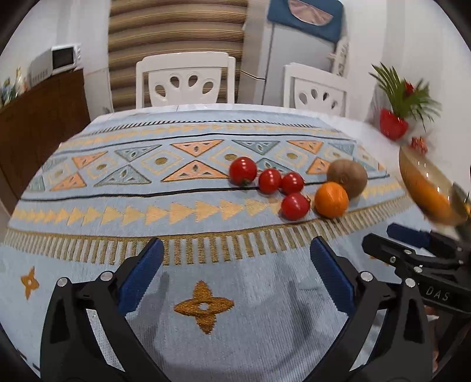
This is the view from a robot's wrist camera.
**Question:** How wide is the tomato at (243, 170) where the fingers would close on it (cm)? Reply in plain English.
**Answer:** The tomato at (243, 170) is roughly 3.2 cm across.

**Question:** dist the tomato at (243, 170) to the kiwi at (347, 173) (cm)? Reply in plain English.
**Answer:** Taking depth into account, the tomato at (243, 170) and the kiwi at (347, 173) are 13.4 cm apart.

